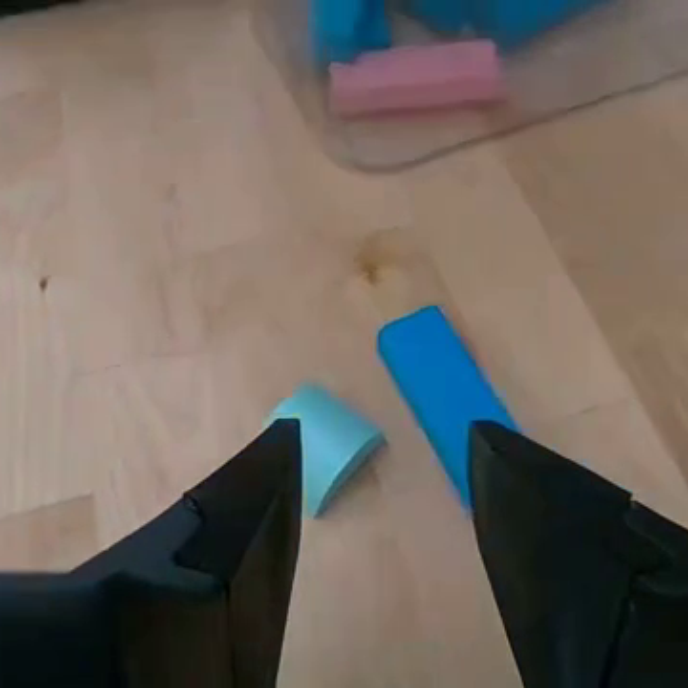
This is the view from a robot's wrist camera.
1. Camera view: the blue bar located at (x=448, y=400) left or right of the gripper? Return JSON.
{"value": "right"}
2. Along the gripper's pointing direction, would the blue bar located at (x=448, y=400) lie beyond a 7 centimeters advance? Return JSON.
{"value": true}
